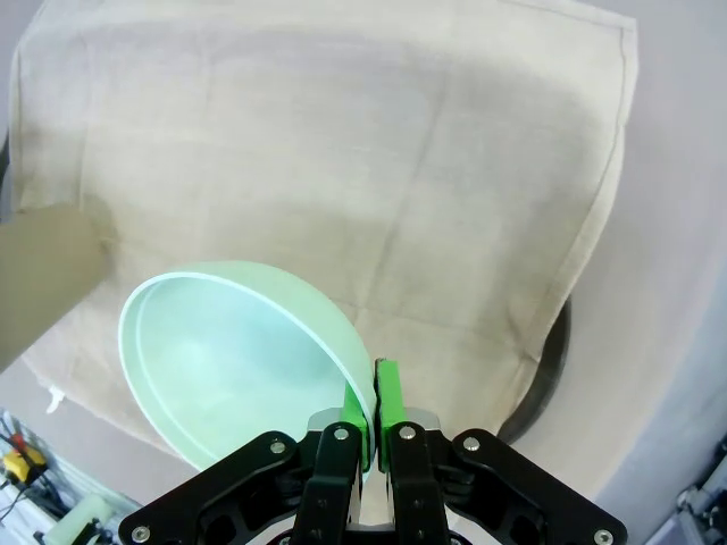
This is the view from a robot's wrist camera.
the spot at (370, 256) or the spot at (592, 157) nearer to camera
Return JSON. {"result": "spot at (592, 157)"}
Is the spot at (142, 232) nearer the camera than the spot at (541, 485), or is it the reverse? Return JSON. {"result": "spot at (541, 485)"}
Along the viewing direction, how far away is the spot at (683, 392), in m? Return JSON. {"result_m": 1.110}
